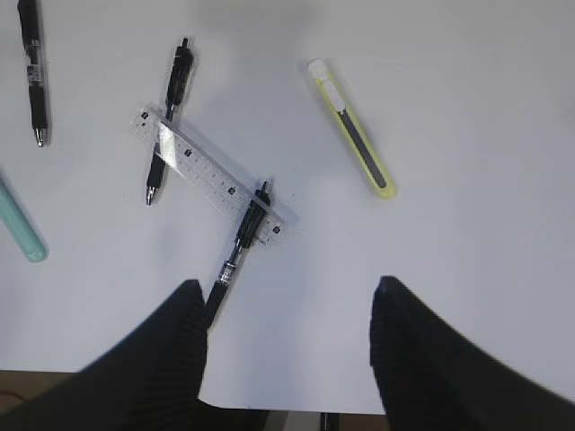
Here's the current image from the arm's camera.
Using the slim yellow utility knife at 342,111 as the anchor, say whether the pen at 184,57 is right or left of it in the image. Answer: left
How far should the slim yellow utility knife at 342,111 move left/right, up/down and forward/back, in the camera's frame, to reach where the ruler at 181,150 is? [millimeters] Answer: left: 135, down: 30, forward: 15
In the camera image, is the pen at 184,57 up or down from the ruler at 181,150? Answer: up
